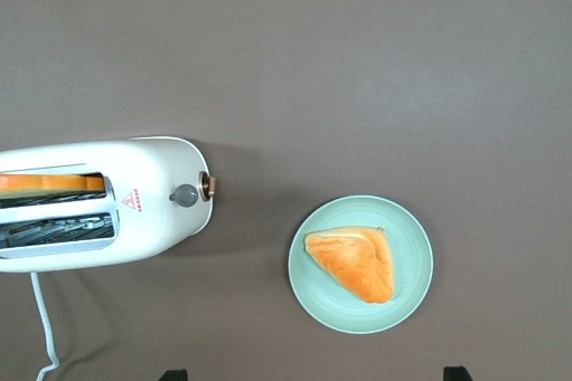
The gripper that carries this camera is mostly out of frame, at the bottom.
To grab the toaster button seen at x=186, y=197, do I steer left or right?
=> left
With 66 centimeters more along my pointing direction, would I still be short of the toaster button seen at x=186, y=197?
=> No
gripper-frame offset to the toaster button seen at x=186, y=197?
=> Left 16.0 centimeters, up 3.5 centimeters, forward 30.1 centimeters
